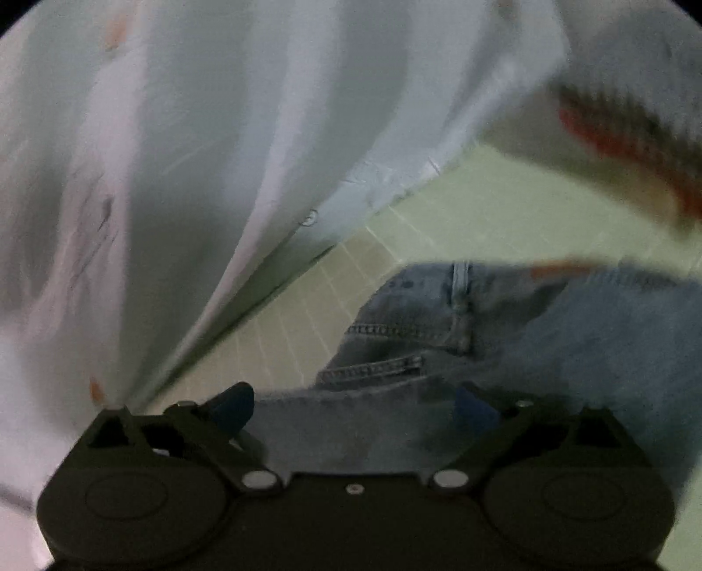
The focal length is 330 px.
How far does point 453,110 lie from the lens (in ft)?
1.26

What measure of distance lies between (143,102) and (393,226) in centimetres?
31.8

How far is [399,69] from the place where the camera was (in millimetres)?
323

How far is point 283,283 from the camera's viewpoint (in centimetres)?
42.8

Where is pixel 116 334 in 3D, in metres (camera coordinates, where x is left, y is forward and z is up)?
(0.309, 0.331, -0.040)

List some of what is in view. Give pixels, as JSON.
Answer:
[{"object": "jeans", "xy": [439, 334]}]

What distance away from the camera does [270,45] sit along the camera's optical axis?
0.24 meters

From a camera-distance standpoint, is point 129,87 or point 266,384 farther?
point 266,384

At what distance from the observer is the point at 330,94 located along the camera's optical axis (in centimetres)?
30.8

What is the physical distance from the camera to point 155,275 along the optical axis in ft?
1.07

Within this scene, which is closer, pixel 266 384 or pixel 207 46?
pixel 207 46

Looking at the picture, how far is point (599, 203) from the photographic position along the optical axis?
25.1 centimetres

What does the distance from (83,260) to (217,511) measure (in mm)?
363

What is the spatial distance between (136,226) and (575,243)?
435 millimetres

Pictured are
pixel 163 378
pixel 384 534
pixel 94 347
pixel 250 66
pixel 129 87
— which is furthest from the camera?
pixel 163 378

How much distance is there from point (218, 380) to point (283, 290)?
15.1 cm

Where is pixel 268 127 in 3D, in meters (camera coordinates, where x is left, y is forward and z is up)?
(0.095, 0.299, 0.184)

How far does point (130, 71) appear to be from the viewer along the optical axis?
0.19 metres
